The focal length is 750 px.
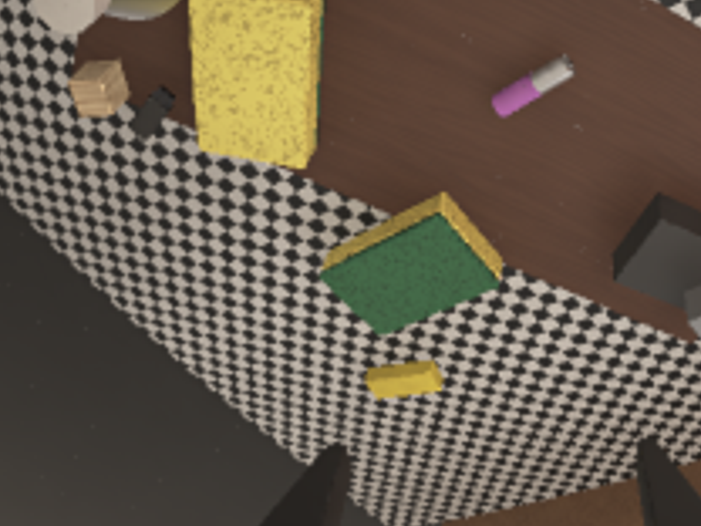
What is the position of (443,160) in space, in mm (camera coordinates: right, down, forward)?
(58, -65, 470)

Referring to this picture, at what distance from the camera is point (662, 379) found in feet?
1.835

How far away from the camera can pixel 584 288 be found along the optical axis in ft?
1.683

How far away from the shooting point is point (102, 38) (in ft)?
1.541

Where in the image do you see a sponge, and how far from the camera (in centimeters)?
[257,65], 42.1 centimeters

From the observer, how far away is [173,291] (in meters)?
0.624

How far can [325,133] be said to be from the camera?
0.478 metres

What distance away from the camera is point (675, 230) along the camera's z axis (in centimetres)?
42.5

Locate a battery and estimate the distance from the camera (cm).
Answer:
(534, 85), 40.3 cm

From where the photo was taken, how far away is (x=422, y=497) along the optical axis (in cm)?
76.1

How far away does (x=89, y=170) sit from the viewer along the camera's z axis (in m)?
0.553
